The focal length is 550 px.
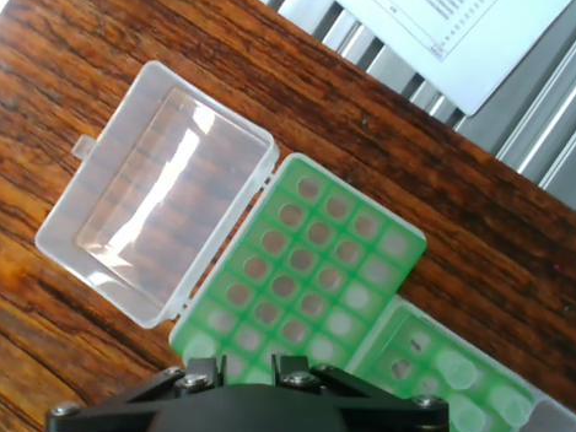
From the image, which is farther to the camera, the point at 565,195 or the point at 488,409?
the point at 565,195

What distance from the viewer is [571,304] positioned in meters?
0.440

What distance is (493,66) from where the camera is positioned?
42.2 centimetres

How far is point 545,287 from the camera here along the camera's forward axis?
437 millimetres

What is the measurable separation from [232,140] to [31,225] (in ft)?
0.546

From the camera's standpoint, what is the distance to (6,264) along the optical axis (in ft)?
1.361

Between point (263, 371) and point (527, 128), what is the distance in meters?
0.279

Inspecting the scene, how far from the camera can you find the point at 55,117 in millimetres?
409

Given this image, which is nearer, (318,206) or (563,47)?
(318,206)

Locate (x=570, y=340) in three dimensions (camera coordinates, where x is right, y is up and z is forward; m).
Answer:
(0.217, -0.096, 0.442)

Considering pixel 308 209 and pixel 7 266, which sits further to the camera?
pixel 7 266

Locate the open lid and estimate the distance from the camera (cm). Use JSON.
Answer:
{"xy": [156, 206], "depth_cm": 41.4}

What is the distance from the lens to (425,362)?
0.294 metres

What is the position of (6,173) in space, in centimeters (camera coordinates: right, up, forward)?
(-21.2, 3.2, 41.0)

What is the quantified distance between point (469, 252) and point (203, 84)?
23.9 centimetres

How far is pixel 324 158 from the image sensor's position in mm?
422

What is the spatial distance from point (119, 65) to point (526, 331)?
14.54 inches

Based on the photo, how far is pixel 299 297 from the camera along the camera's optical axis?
29.3cm
